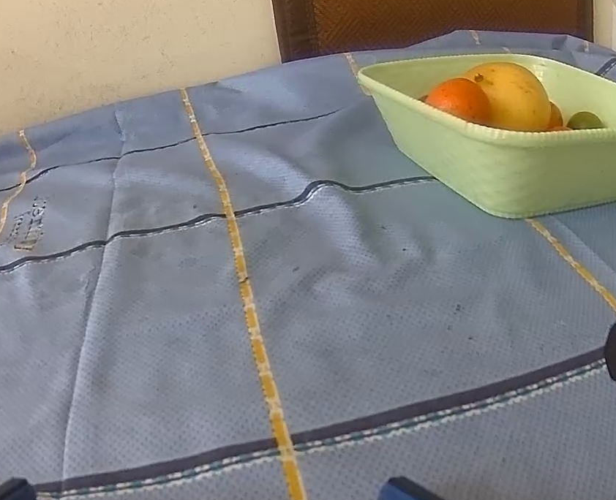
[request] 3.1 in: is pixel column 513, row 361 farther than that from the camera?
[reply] Yes.
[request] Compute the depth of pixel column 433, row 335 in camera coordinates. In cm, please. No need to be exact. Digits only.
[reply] 21
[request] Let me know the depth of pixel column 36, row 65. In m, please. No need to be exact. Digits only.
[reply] 0.46
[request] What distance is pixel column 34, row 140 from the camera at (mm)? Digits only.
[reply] 471
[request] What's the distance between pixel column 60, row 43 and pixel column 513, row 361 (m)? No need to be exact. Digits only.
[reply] 0.47
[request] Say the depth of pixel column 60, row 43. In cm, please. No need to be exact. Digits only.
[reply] 46
